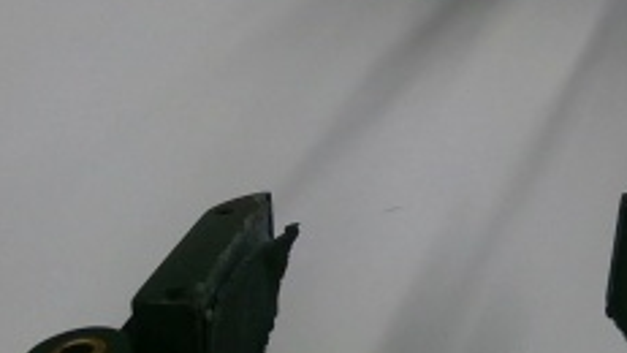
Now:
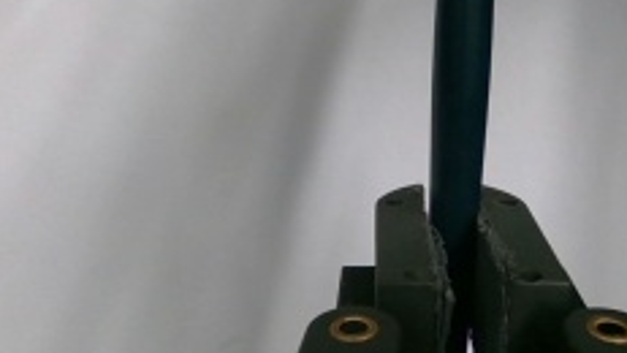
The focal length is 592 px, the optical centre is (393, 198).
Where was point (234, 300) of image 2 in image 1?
[400, 181]
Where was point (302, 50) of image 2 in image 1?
[485, 17]
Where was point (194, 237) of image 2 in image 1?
[374, 129]
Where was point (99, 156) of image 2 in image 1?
[307, 55]
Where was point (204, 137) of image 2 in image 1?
[394, 61]
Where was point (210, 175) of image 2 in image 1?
[394, 88]
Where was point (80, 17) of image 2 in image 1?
out of view
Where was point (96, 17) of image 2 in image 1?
out of view
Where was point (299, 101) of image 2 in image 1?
[477, 53]
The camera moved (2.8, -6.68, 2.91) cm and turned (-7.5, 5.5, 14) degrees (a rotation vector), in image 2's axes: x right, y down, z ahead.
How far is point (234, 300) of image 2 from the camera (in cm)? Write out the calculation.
Same point in image 1: (400, 181)
Lens distortion: small
Without the rotation = (400, 181) rotated by (7.5, -5.5, -14) degrees = (329, 109)
Parallax in y = 109 - 300 = -191 px
Pixels from centre = 109 - 198 = -89 px
Depth = (focal length * move down - pixels from centre * move ahead) / parallax = (592 * (-6.68) - (-89) * 2.91) / (-191) = (-3954.56 - (-258.99)) / (-191) = -3695.57 / (-191) = 19.3 cm
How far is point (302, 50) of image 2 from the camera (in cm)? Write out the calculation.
Same point in image 1: (485, 17)
Lens distortion: small
Without the rotation = (485, 17) rotated by (7.5, -5.5, -14) degrees = (373, -81)
Parallax in y = -81 - 50 = -131 px
Pixels from centre = -81 - 198 = -279 px
Depth = (focal length * move down - pixels from centre * move ahead) / parallax = (592 * (-6.68) - (-279) * 2.91) / (-131) = (-3954.56 - (-811.89)) / (-131) = -3142.67 / (-131) = 24.0 cm
